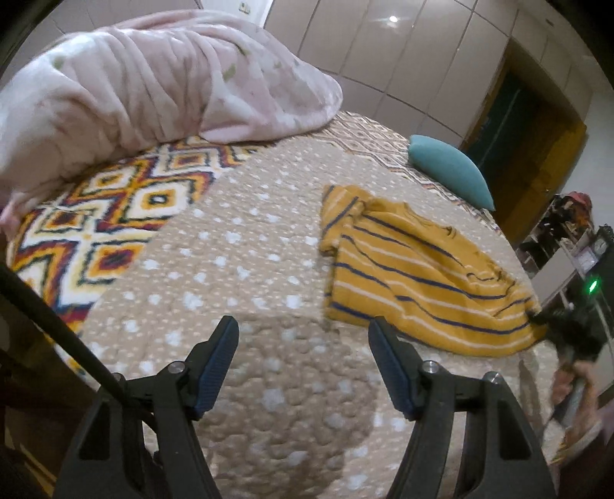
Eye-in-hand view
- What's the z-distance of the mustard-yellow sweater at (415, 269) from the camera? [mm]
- 249 millimeters
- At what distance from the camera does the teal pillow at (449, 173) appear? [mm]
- 715 millimeters
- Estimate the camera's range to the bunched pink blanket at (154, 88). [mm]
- 261 millimeters
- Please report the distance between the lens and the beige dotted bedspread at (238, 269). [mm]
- 228 millimeters
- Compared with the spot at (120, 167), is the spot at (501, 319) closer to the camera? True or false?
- true
